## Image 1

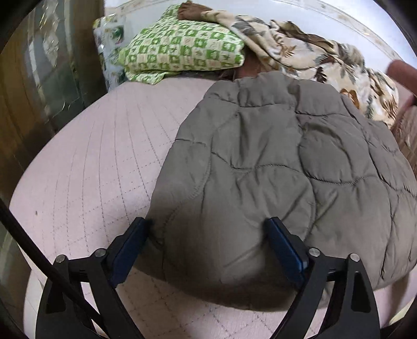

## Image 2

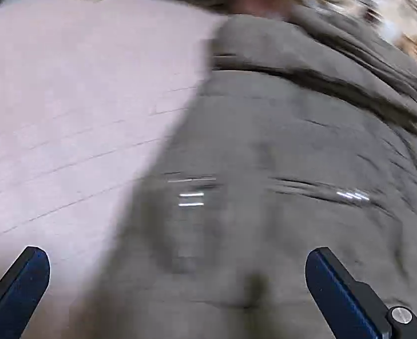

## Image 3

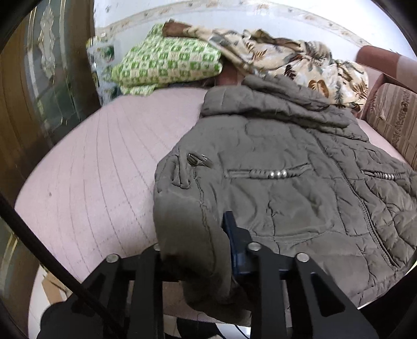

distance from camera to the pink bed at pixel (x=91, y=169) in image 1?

8.9 inches

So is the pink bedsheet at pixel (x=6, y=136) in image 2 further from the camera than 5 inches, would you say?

Yes

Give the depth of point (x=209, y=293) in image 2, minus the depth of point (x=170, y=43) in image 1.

-11.1 inches

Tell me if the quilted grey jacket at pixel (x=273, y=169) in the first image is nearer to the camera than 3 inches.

No

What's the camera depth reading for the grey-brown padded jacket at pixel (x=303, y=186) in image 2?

8.2 inches

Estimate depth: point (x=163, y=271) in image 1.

3.8 inches

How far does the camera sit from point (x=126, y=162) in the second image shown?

8.8 inches

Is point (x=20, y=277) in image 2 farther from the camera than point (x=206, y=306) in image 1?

No

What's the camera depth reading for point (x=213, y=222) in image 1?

4.0 inches

